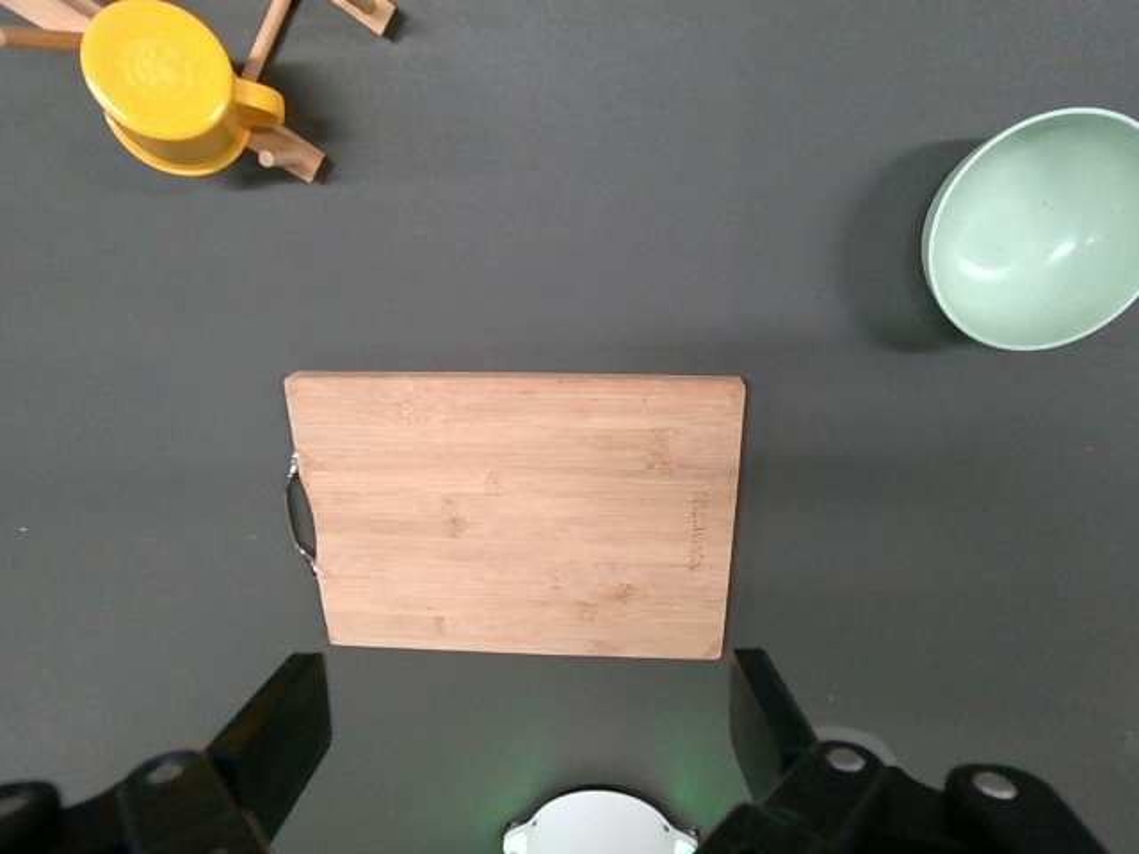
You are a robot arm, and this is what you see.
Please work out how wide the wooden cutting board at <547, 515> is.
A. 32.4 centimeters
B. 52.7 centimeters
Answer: A.
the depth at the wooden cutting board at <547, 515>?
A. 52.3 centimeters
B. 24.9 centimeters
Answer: A.
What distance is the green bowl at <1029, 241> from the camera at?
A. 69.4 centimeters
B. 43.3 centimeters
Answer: B.
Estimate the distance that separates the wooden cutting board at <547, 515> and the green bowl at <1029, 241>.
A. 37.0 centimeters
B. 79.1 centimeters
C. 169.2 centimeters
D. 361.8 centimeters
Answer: A.
